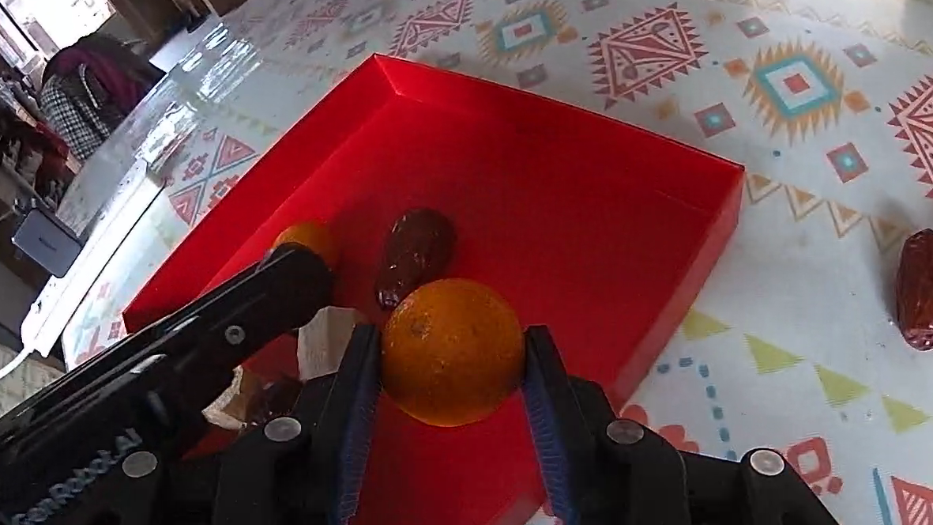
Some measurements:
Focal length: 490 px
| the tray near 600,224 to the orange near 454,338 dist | 11.7 centimeters |
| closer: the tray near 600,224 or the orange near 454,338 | the orange |
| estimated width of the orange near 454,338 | 3.2 centimeters |
